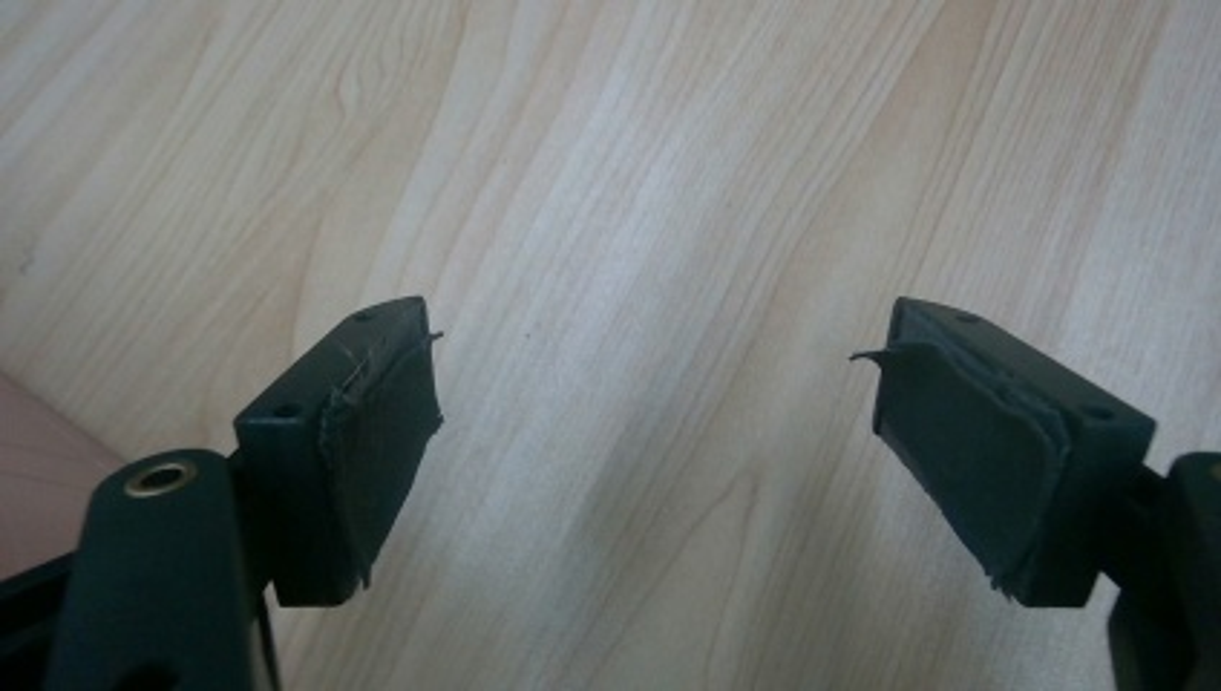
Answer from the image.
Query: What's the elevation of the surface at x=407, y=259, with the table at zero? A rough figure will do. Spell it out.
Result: Zero centimetres.
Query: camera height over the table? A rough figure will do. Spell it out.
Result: Thirteen centimetres.
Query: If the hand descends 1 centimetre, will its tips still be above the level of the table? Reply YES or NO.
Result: YES.
